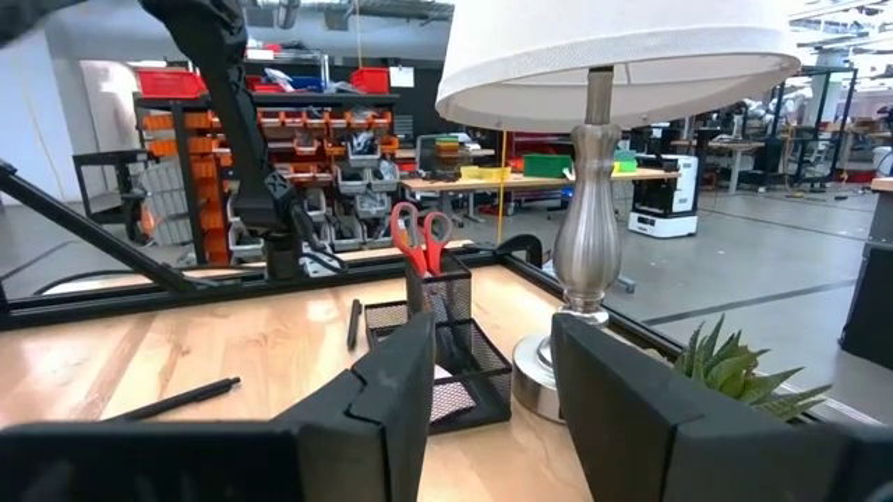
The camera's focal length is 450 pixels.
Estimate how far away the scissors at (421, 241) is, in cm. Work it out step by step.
Physical span ≈ 6.1 cm
Edge pixels: (391, 232), (442, 247)
Apparent span = sqrt((442 - 391)^2 + (247 - 232)^2) = 53 px
Distance = focal length * physical span / apparent span = 450 * 6.1 / 53 = 51.8 cm
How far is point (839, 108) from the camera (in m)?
5.247
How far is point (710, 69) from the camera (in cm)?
36.6
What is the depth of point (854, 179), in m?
5.521
